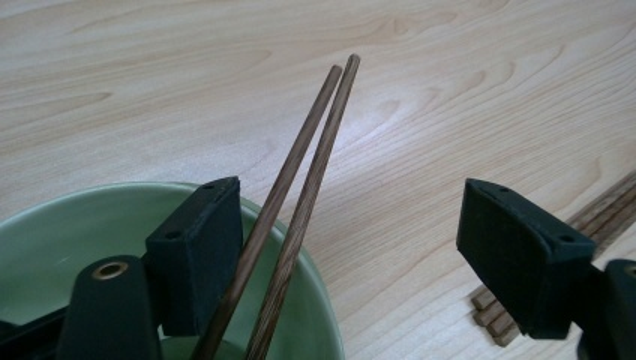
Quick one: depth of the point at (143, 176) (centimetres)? 17.0 centimetres
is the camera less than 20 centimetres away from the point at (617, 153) No
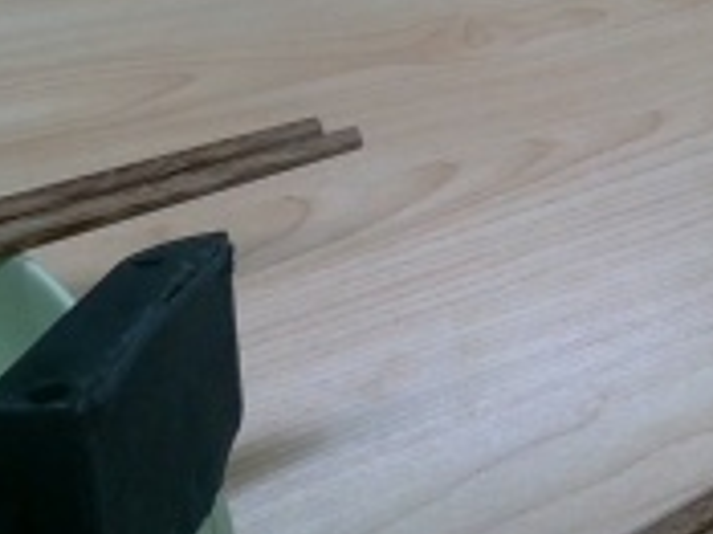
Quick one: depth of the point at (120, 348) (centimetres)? 7.5 centimetres
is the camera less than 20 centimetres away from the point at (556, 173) No
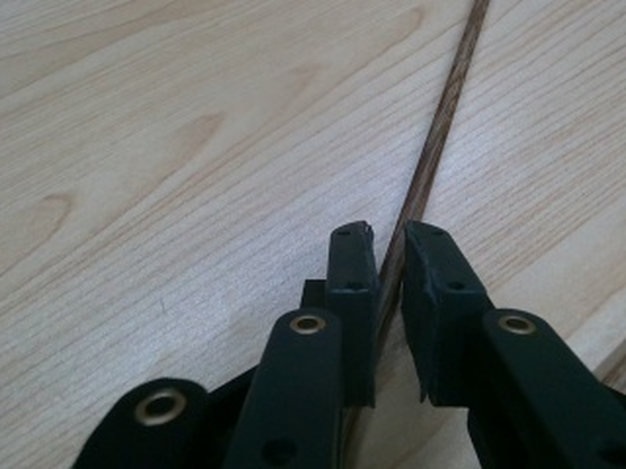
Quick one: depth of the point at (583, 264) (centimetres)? 10.9 centimetres
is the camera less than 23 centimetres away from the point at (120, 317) Yes
